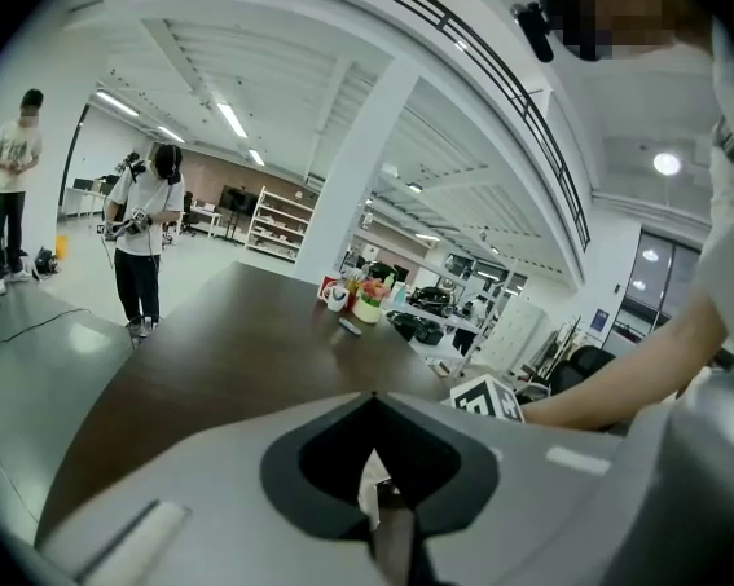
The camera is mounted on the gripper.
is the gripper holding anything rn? I can't tell for sure; there's a small pale piece visible in the gap between the dark jaws, but it's unclear if it's gripped.
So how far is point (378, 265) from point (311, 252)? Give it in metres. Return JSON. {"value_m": 0.69}
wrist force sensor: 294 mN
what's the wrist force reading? 294 mN
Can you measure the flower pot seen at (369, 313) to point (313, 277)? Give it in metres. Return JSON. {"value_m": 0.51}
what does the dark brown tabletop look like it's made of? It looks like wood or a wood-effect laminate.
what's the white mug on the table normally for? Drinking hot drinks
